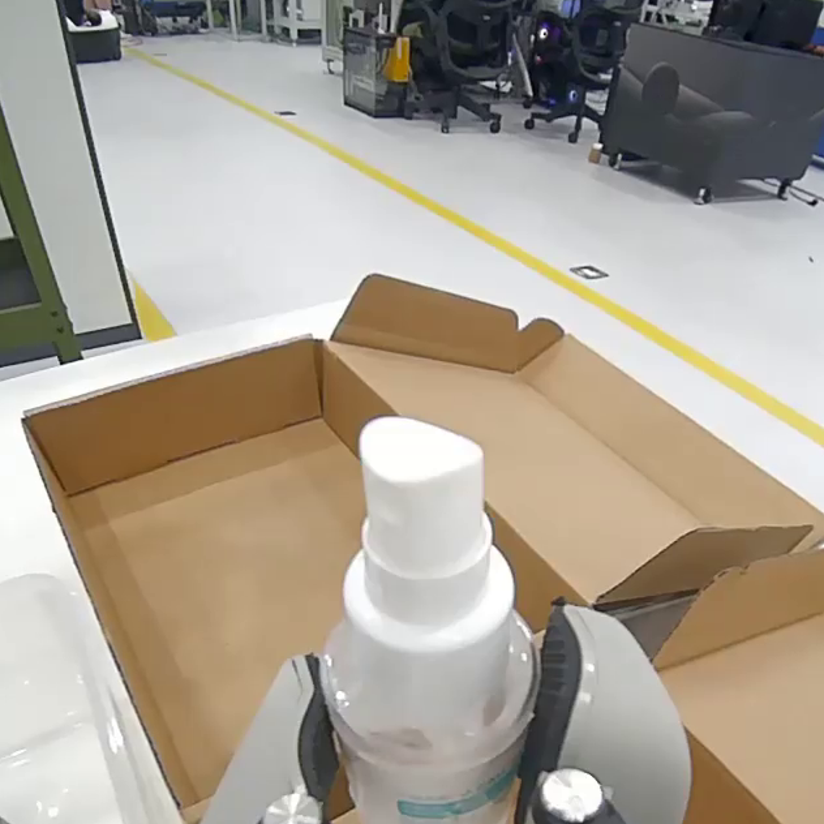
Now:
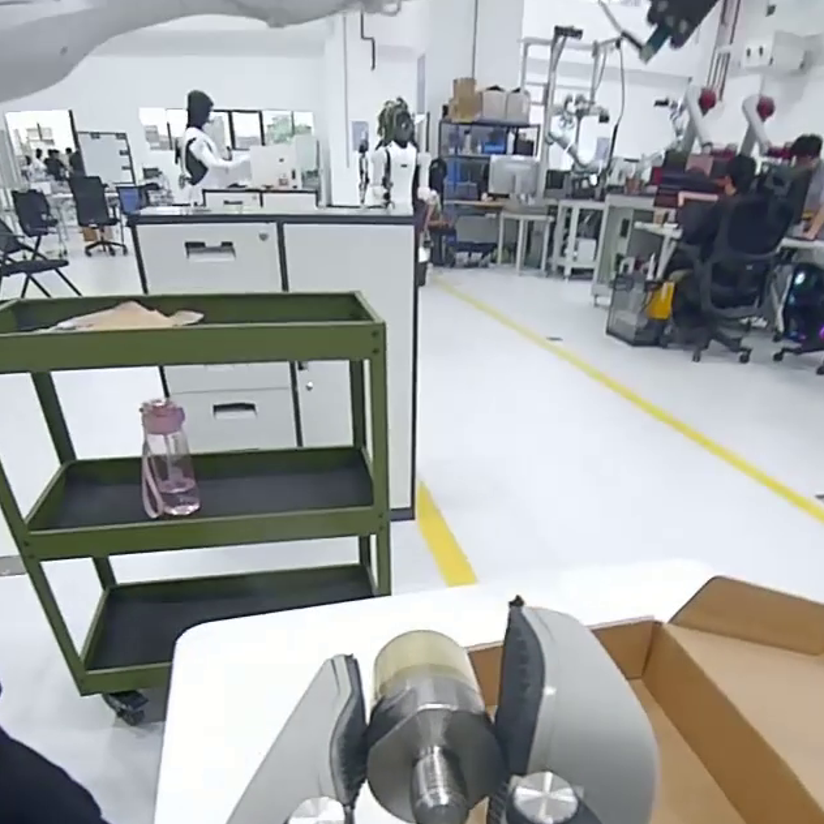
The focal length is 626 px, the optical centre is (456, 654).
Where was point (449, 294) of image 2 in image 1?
[155, 67]
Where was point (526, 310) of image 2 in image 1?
[250, 83]
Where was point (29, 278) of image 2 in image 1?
out of view
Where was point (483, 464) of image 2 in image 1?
[210, 265]
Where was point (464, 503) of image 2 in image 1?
[194, 313]
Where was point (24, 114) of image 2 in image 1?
out of view
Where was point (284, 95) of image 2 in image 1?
out of view
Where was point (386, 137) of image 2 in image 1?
out of view
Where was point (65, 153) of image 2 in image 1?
out of view
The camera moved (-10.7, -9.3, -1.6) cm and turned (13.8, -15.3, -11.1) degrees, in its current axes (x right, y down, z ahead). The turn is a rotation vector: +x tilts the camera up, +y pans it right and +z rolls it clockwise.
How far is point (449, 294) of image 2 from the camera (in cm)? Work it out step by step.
Match in image 1: (155, 67)
Lens distortion: too large to triangulate
Depth by eye ≈ 498.4 cm
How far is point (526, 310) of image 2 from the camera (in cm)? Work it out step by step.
Match in image 1: (250, 83)
Lens distortion: too large to triangulate
Depth by eye ≈ 453.5 cm
